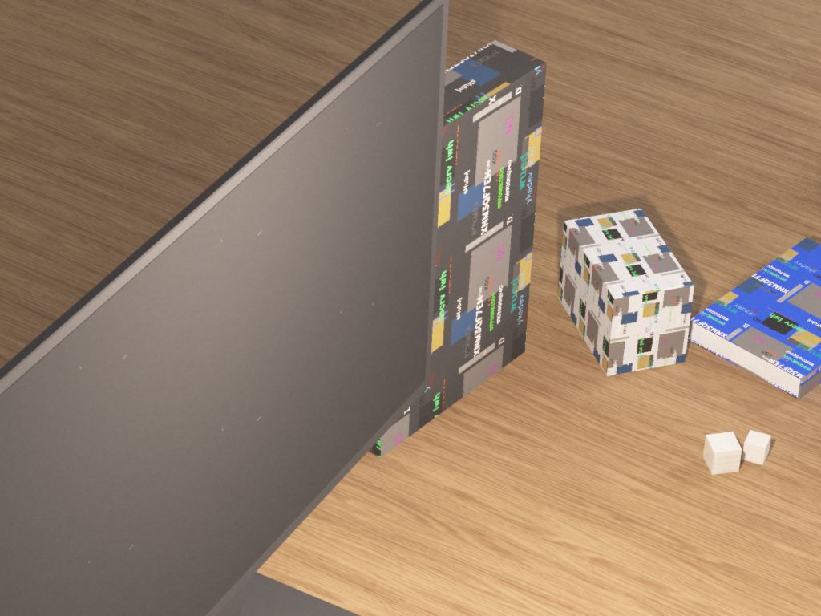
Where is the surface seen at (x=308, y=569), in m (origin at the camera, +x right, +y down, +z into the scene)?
(-0.079, 0.201, 2.135)

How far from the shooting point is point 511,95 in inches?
85.46

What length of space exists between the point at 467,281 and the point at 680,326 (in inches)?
8.23

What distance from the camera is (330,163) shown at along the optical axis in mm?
1884

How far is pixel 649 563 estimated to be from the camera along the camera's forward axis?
2.15 meters

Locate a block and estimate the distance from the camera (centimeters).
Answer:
(721, 452), 223.1 centimeters

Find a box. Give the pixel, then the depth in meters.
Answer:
(624,291), 2.300 meters

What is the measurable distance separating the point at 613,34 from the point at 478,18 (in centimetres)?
13.8

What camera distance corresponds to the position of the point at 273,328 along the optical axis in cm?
188.9

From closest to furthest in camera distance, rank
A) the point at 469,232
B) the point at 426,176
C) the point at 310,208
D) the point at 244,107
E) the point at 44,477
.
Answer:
the point at 44,477 < the point at 310,208 < the point at 426,176 < the point at 469,232 < the point at 244,107

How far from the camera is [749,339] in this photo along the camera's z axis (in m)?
2.35

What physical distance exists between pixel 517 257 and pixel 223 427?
1.588ft

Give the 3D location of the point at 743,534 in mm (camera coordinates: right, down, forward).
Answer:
(262, 178, 2185)

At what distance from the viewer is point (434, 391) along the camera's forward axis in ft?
7.44

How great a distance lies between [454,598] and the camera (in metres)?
2.11

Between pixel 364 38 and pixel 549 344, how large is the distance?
0.52 metres

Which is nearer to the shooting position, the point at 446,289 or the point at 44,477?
the point at 44,477

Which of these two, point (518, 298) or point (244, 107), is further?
point (244, 107)

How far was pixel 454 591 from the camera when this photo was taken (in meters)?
2.12
